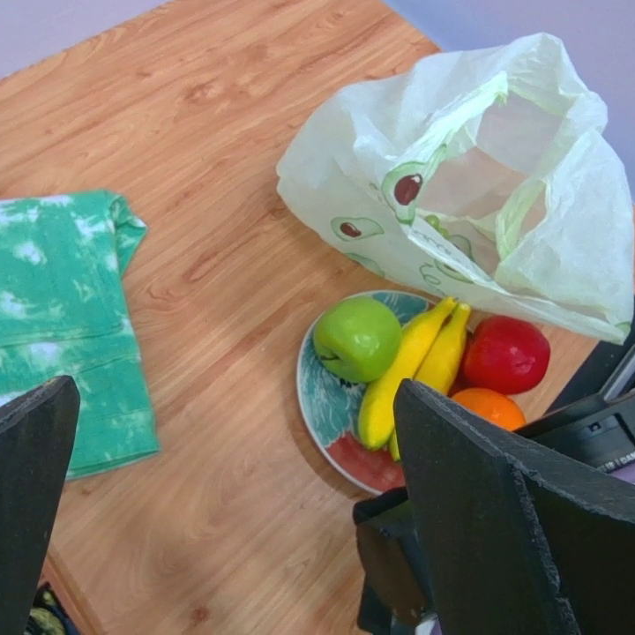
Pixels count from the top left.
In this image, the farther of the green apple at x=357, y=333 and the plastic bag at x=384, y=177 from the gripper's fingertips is the green apple.
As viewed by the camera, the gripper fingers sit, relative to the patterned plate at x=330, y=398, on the left.
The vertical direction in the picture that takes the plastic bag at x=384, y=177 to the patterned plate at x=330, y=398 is down.
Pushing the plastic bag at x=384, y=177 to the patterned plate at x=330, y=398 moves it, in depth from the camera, farther
